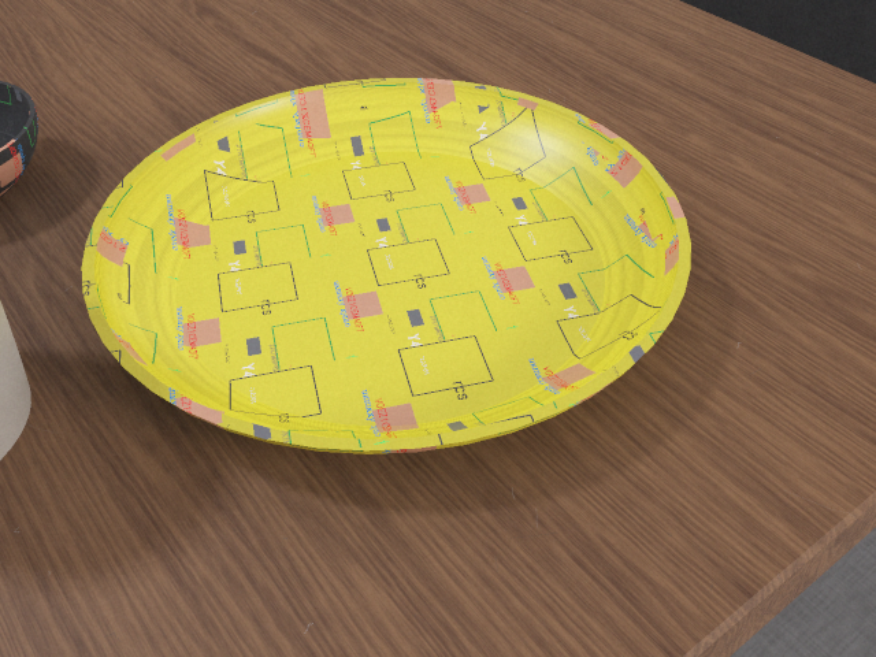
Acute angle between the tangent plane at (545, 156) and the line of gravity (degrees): 53
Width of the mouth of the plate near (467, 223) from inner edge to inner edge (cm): 21.4
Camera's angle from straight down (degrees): 47
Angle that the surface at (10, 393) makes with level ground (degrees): 86
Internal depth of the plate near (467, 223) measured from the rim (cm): 2.2
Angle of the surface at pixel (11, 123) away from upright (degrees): 33
